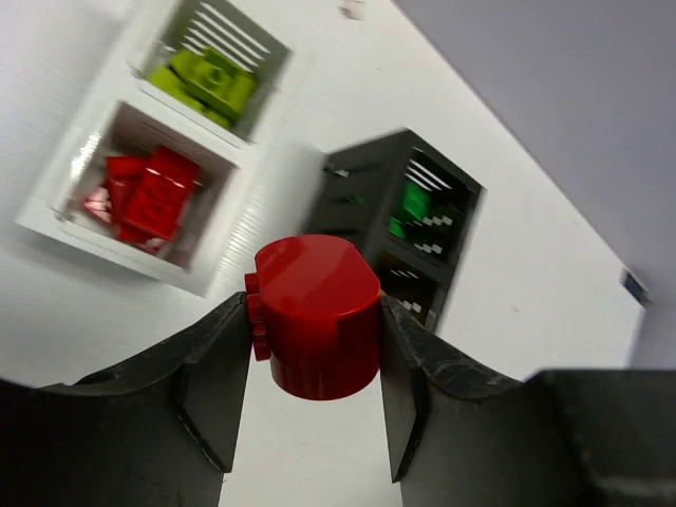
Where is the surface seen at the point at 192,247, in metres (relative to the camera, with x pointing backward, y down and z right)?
(-0.265, -0.006, -0.088)

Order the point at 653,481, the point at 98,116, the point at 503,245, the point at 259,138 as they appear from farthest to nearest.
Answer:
the point at 503,245 → the point at 259,138 → the point at 98,116 → the point at 653,481

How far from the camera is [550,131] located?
57.0cm

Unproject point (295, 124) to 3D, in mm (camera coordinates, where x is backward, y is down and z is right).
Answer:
(-429, -138, -36)

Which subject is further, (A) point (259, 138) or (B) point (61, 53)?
(B) point (61, 53)

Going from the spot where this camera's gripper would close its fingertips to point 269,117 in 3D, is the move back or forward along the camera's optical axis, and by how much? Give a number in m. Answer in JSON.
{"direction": "forward", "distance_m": 0.126}

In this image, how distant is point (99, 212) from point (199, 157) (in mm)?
97

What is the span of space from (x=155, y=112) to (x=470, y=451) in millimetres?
246

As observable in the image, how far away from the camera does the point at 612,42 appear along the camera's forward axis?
1.377ft

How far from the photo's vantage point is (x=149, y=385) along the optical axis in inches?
2.70

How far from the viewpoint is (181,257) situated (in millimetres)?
273

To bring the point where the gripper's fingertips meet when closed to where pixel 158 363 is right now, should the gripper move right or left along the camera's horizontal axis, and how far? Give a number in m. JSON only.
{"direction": "left", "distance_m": 0.029}

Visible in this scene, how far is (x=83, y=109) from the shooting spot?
22.4 centimetres

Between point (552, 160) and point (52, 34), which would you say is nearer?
point (52, 34)

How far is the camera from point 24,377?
0.32 meters

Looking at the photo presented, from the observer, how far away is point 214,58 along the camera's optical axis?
0.31 metres

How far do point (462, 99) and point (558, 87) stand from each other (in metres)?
0.11

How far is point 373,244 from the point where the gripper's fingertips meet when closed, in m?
0.18

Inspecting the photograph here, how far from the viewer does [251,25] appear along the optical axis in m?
0.27

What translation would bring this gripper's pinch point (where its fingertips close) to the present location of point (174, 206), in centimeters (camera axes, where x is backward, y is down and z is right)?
(-14.2, -5.3, -10.4)

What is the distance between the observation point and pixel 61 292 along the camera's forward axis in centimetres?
33.1

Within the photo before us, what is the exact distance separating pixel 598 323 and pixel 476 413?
2.805ft

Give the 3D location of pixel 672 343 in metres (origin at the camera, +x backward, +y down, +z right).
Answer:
(-0.830, 0.175, 0.693)

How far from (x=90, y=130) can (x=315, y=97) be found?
0.865 ft

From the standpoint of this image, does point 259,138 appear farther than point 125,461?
Yes

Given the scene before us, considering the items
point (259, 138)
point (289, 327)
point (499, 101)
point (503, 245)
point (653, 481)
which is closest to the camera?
point (653, 481)

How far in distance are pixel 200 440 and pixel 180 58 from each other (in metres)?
0.31
